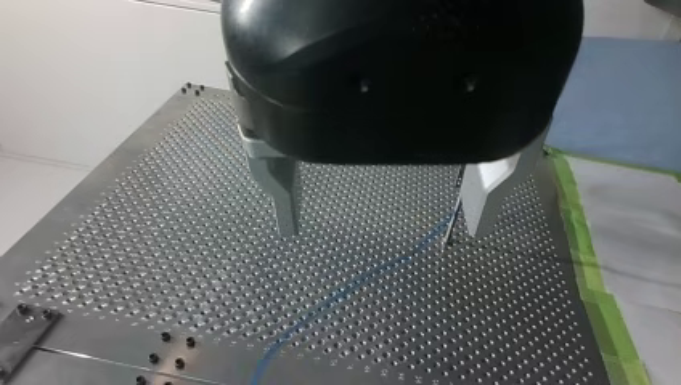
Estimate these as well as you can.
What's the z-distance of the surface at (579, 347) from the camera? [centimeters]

Approximately 63.3 cm.

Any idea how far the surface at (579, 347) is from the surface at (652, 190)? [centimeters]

Approximately 53.7 cm.

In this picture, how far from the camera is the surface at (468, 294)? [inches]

Approximately 26.9 in.

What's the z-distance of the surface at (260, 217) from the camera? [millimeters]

Approximately 766 mm.

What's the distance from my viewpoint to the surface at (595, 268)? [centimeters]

Approximately 76.4 cm.

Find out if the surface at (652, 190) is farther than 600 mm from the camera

Yes.

